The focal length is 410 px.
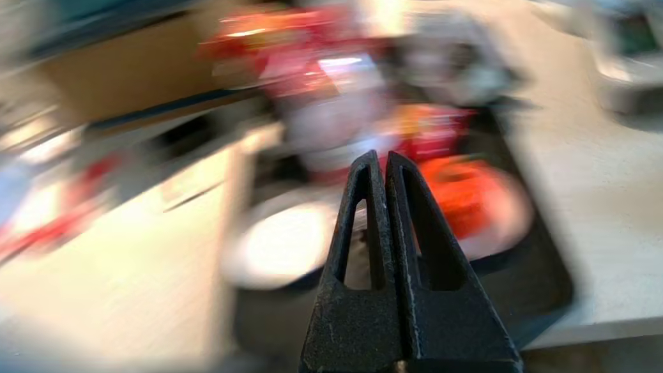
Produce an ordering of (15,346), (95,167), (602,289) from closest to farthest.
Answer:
(602,289), (15,346), (95,167)

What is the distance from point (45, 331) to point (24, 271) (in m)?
0.10

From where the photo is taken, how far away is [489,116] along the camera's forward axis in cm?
45.6

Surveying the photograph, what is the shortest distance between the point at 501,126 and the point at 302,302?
281mm

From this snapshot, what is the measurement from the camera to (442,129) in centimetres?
43.3

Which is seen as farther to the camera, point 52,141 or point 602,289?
point 52,141

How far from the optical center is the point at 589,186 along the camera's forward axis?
374 mm

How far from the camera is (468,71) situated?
0.47 m

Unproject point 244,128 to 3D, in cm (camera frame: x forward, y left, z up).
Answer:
(57.4, 11.9, 8.1)

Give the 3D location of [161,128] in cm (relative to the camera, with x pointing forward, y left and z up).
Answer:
(61.9, 25.1, 8.6)

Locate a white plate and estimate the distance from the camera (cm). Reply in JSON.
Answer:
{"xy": [283, 247], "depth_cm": 43.2}

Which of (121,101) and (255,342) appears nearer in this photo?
(255,342)

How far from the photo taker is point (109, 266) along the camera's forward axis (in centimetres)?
47.2

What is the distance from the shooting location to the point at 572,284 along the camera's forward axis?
31.8 cm

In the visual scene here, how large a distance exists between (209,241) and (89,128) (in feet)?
1.09

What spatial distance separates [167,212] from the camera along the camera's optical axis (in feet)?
1.66

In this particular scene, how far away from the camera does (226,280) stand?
42.4 cm

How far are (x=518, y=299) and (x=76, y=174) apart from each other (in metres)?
0.58
